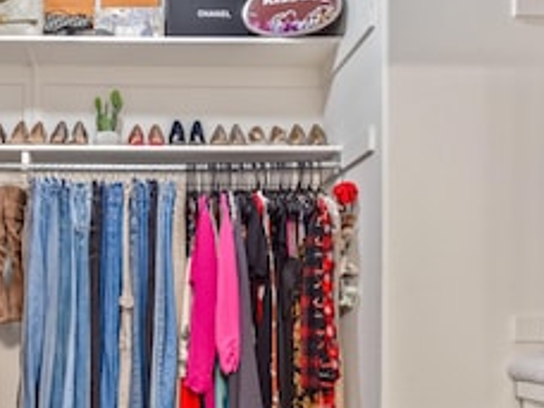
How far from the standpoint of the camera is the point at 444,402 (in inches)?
96.1

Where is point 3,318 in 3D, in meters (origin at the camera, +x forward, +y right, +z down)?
(2.75, -0.99, 0.42)

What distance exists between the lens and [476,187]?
2.54m

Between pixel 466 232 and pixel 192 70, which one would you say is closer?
pixel 466 232

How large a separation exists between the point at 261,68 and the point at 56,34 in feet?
2.79

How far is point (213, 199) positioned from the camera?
8.96ft

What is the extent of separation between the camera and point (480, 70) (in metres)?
2.58

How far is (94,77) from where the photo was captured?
3220 millimetres

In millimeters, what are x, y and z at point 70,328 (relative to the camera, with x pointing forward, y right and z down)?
(2554, -685, 419)

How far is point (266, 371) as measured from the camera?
8.59 ft

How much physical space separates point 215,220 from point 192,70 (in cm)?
86

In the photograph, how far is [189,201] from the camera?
281cm

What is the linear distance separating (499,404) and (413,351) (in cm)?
31

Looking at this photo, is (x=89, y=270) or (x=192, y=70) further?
(x=192, y=70)

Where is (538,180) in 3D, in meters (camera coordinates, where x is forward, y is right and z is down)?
(2.57, 0.78, -0.06)

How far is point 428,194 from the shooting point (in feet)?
8.22

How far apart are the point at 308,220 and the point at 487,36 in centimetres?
76

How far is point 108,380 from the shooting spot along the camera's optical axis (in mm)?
2574

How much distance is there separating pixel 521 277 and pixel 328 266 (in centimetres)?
58

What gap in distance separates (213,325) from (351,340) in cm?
49
